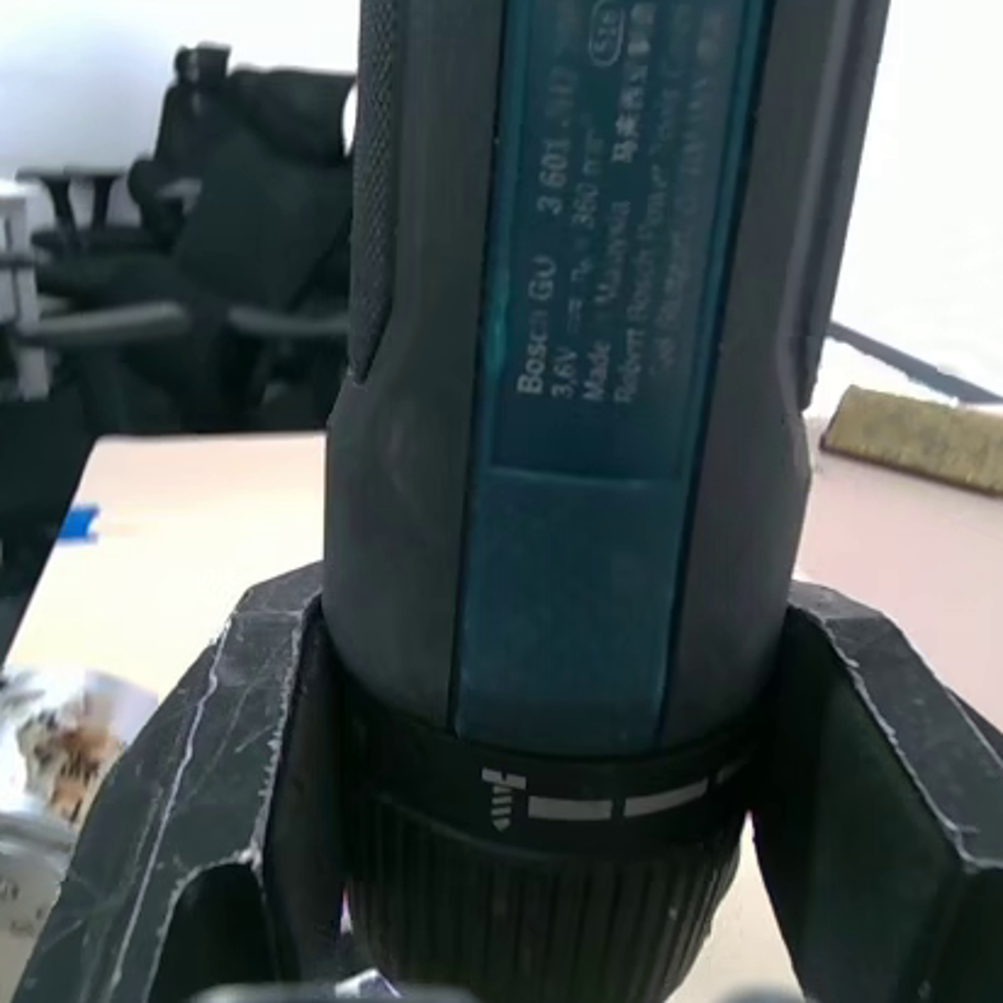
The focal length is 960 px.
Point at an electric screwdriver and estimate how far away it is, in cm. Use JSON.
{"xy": [612, 108], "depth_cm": 5.7}
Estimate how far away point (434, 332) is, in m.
0.062
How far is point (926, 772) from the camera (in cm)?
6.1
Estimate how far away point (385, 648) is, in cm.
7.0
